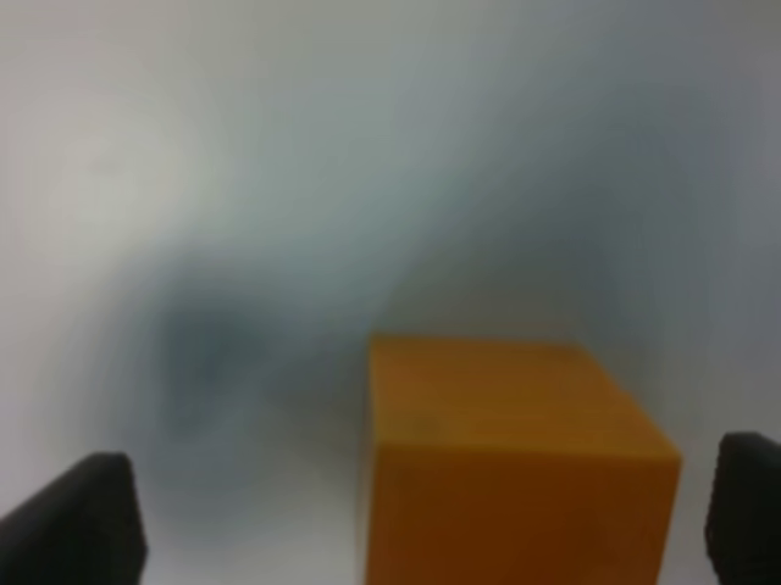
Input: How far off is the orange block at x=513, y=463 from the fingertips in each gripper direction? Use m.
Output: 0.011 right; 0.020 up; 0.022 back
